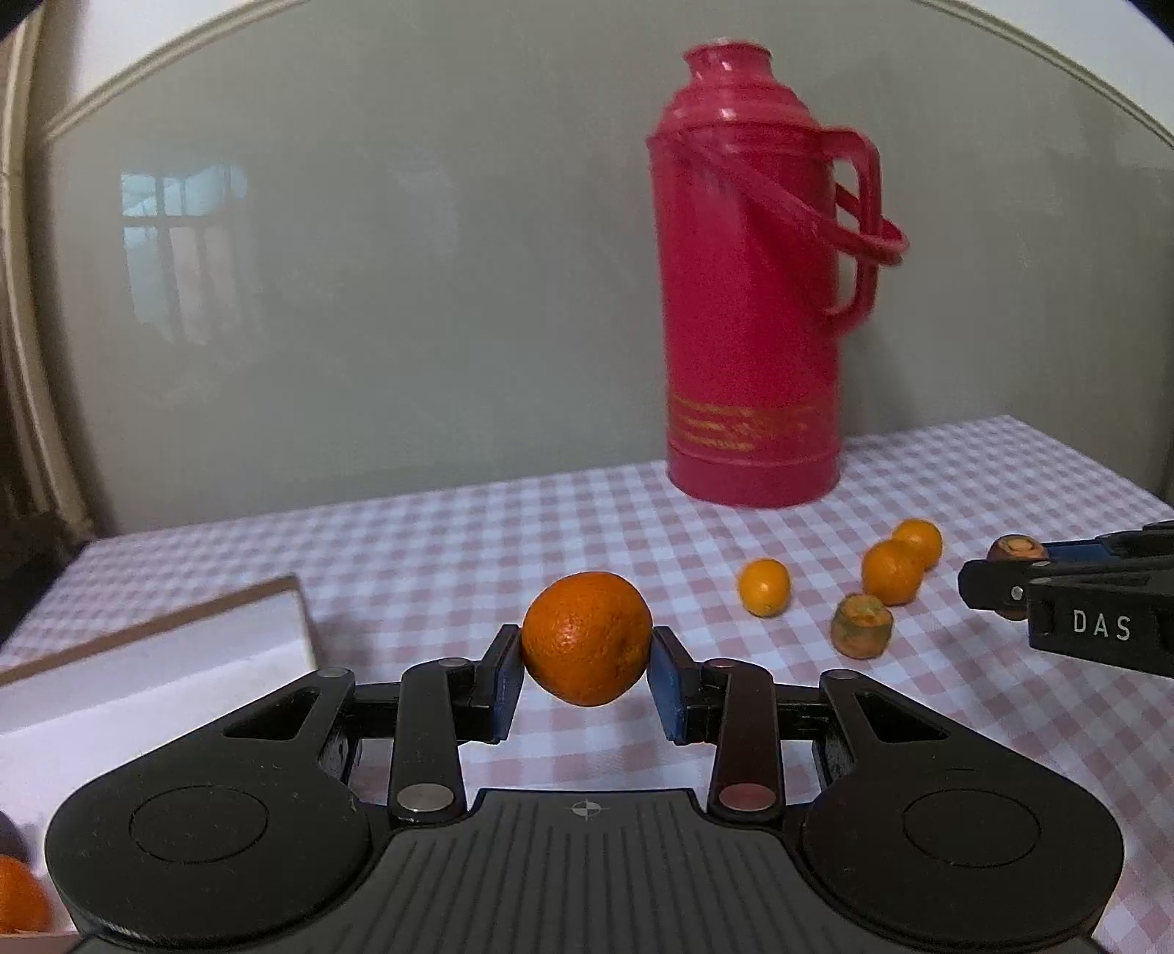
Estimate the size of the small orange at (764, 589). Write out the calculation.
Physical span ≈ 3.2 cm
Edge pixels: (764, 558), (764, 616)
Span in pixels = 616 - 558 = 58 px
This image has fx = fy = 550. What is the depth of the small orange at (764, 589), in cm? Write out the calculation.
Depth = focal length × physical span / span in pixels = 550 × 3.2 / 58 = 30.3 cm
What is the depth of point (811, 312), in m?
0.349
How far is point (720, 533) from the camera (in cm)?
38.4
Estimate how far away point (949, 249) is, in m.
0.468
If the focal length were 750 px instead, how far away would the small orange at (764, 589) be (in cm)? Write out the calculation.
Depth = focal length × physical span / span in pixels = 750 × 3.2 / 58 = 41.4 cm
